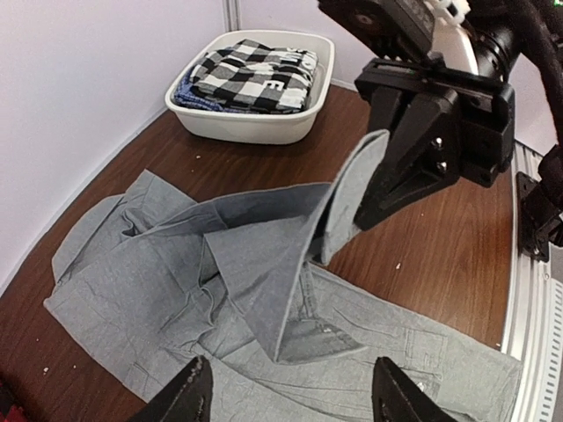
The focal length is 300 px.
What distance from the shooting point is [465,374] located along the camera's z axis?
27.6 centimetres

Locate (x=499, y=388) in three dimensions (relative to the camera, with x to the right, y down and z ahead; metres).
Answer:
(0.260, 0.209, 0.262)

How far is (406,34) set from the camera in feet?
0.329

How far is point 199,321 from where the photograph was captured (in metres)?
0.318

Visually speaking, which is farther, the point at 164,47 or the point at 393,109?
the point at 164,47

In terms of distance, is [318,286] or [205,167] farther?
[205,167]

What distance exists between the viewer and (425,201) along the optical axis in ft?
1.413

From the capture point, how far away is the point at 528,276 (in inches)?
13.94

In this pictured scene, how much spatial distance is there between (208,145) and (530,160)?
68.4cm

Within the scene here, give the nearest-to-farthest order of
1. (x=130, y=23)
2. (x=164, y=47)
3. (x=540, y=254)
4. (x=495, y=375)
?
(x=495, y=375)
(x=540, y=254)
(x=130, y=23)
(x=164, y=47)

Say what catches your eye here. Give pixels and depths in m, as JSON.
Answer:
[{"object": "white bin", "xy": [264, 132], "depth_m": 0.447}, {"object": "cuff", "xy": [352, 189], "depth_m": 0.134}]

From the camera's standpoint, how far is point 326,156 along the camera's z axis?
48.0cm

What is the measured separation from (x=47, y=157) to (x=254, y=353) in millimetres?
451

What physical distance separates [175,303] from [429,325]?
0.307 metres

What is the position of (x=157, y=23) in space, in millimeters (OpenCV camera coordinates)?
(-260, -387, 456)

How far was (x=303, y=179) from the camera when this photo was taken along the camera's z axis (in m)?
0.450

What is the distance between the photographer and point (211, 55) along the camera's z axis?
538mm

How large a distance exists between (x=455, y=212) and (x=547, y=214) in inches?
7.15
